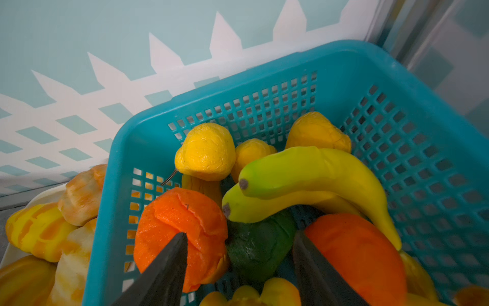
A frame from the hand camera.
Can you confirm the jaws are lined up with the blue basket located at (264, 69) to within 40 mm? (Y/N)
N
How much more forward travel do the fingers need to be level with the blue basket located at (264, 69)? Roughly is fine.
13 cm
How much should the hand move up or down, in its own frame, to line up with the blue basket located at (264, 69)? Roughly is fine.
7 cm up
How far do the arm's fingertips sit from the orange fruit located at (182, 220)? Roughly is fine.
5 cm
